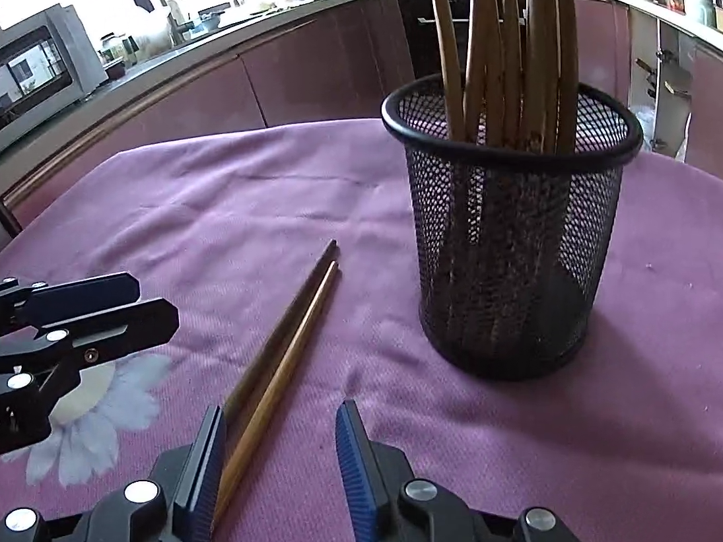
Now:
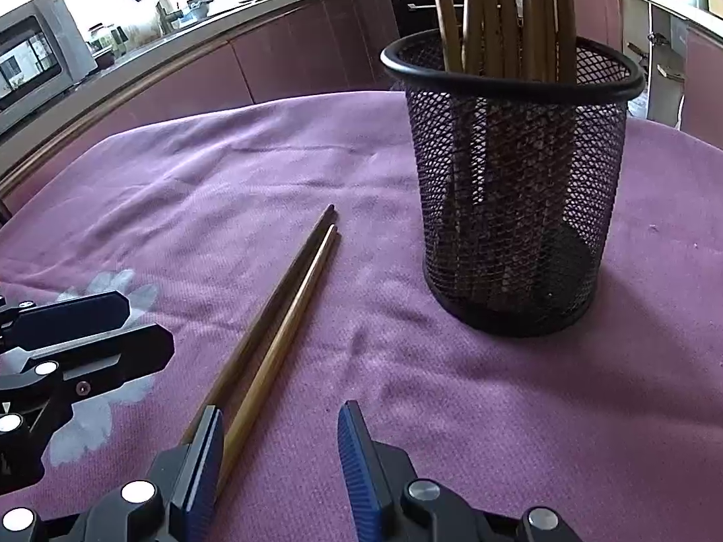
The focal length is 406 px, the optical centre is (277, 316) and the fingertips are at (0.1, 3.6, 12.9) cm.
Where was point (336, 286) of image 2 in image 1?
[334, 325]
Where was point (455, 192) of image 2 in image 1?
[451, 241]
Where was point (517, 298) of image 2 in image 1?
[506, 345]
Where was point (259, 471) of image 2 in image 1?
[255, 502]
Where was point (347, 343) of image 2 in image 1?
[342, 383]
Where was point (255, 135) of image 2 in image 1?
[261, 161]
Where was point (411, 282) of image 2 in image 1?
[406, 324]
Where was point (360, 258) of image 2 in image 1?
[358, 297]
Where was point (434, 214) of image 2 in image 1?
[429, 264]
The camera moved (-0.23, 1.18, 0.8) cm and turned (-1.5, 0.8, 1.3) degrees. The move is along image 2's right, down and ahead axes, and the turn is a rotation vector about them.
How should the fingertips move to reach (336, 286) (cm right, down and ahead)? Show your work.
Match in image 1: (334, 325)
Lens distortion: small
Without the rotation = (334, 325) rotated by (1.5, -0.8, -1.3) degrees = (328, 313)
Parallax in y = 313 - 286 = 27 px
Pixels from centre = 313 - 316 = -3 px
Depth = (focal length * move down - pixels from centre * move ahead) / parallax = (406 * 1.18 - (-3) * 0.8) / 27 = (479.08 - (-2.4)) / 27 = 481.48 / 27 = 17.8 cm
Right of the camera = (x - centre x) * depth / focal length = (336 - 277) * 17.8 / 406 = 2.6 cm
Down from the camera = (y - centre y) * depth / focal length = (286 - 316) * 17.8 / 406 = -1.3 cm
From the fingertips = (right, down, depth) - fingertips = (2.6, -1.3, 17.8) - (0.1, 3.6, 12.9) = (2.5, -4.9, 4.9) cm
Between the fingers? no
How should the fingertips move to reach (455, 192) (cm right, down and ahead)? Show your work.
Match in image 1: (451, 241)
Lens distortion: too large to triangulate
Depth by eye ≈ 11.1 cm
Right of the camera ≈ 5.4 cm
Down from the camera ≈ -3.8 cm
From the fingertips = (right, down, depth) - fingertips = (5.4, -3.8, 11.1) - (0.1, 3.6, 12.9) = (5.3, -7.4, -1.8) cm
Between the fingers? no
